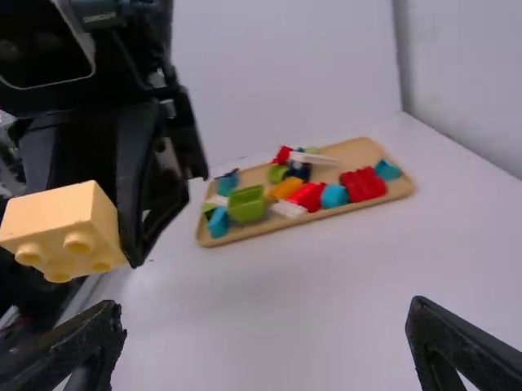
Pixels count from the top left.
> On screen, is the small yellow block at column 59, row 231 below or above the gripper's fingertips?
above
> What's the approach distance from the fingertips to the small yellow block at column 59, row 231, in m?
0.016
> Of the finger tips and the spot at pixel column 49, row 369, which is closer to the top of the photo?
the finger tips
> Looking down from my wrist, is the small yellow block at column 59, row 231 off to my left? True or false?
true
